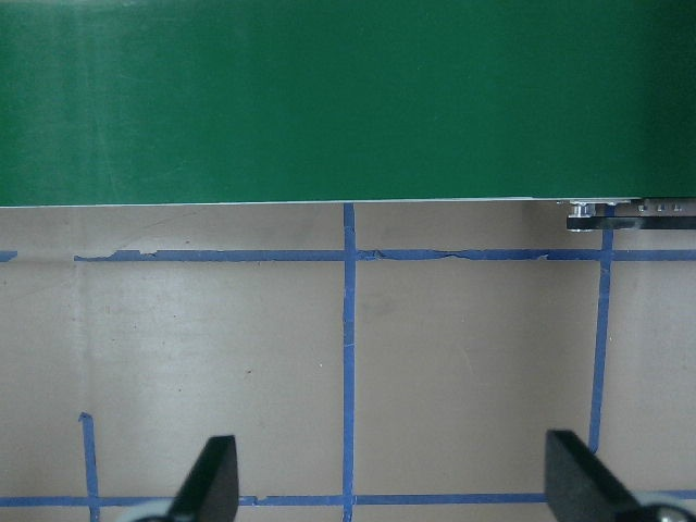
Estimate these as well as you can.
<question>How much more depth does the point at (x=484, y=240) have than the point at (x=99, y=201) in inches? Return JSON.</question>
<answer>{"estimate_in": 3.4}</answer>
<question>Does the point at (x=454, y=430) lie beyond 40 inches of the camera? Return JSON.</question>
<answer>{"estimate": false}</answer>
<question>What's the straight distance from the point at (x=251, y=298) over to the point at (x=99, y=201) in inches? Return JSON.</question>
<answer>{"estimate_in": 6.0}</answer>
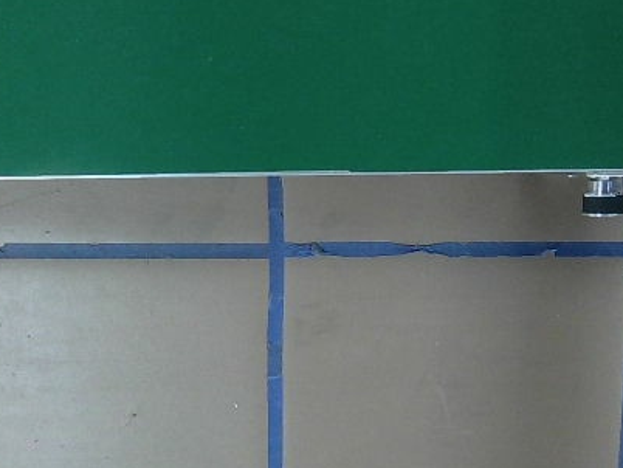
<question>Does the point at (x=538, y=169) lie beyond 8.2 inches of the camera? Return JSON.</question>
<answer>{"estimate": true}</answer>
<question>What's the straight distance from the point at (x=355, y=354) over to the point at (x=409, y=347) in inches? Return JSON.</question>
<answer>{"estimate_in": 1.4}</answer>
